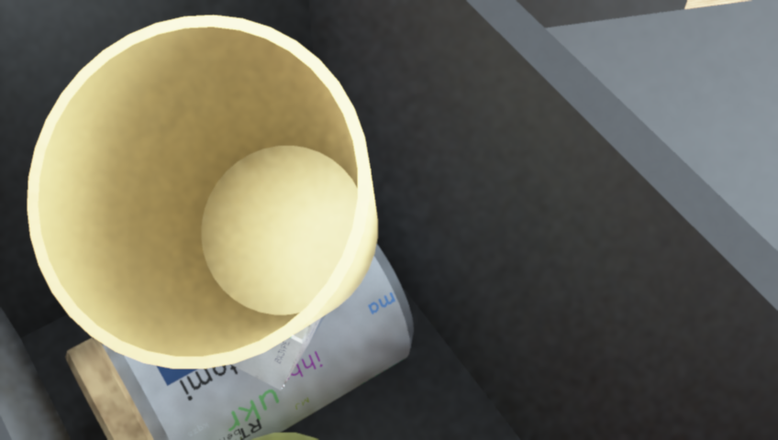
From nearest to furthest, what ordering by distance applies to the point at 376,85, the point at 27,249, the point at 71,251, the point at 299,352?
the point at 71,251, the point at 299,352, the point at 376,85, the point at 27,249

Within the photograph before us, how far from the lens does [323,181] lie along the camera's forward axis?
33.3cm

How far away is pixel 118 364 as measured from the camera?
393 mm

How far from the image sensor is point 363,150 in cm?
24.5

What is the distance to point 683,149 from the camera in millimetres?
561

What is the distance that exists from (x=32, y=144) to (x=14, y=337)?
0.310 ft

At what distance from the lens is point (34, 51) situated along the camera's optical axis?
1.208 feet

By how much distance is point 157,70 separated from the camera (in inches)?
10.75

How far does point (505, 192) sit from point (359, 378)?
122mm

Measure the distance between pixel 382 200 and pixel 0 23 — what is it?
19.0cm

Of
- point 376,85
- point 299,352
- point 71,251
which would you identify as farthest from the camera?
point 376,85

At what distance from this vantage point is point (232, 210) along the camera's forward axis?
0.34 meters

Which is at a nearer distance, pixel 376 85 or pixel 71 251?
pixel 71 251

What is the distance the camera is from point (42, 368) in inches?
18.81

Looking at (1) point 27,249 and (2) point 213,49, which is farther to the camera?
(1) point 27,249

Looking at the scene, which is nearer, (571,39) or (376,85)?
(376,85)

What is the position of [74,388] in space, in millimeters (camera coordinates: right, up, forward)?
(-150, -80, 472)

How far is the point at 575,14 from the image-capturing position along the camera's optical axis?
32.52 inches

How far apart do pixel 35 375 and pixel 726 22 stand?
1.483ft

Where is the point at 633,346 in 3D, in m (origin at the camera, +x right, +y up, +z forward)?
(0.080, -0.041, 0.324)

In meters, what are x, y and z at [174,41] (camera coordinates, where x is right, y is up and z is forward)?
(-0.057, 0.047, 0.263)

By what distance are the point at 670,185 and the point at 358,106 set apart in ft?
0.64

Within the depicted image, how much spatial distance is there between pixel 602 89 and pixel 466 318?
177 mm
